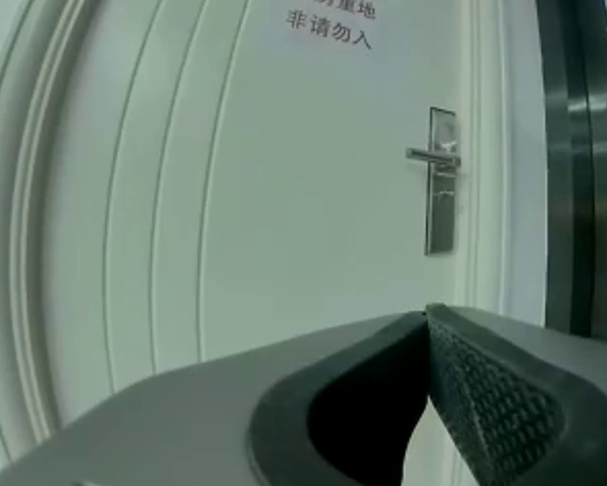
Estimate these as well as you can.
Can you tell how far the spot at pixel [544, 204] is from the camera?
Answer: approx. 25.7 inches
From where this photo was taken, how far away is the spot at pixel [200, 54]?
Answer: approx. 20.2 inches
So how far is the spot at pixel [377, 116] from the spot at pixel [147, 202]?
Answer: approx. 17.6 inches
Please determine how far apart the spot at pixel [200, 54] and the spot at pixel [461, 406] are.
Answer: approx. 24.3 inches
